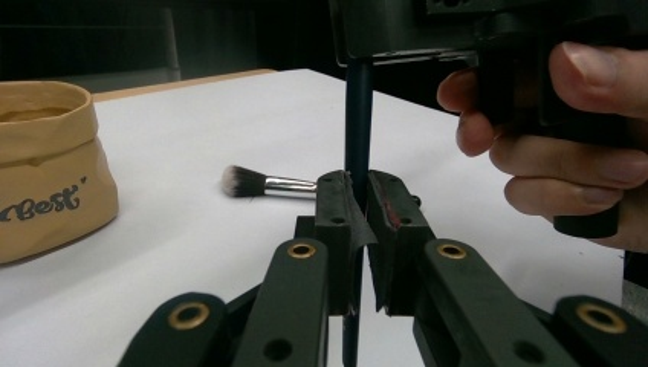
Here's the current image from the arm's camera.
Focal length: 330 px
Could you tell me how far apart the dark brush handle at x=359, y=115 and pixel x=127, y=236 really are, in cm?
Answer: around 18.1 cm
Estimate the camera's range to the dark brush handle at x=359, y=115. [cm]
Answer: around 8.7 cm
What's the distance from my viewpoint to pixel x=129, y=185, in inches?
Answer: around 9.7 in
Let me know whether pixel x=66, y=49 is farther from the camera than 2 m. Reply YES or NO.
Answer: NO
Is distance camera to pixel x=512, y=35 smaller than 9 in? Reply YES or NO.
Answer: YES
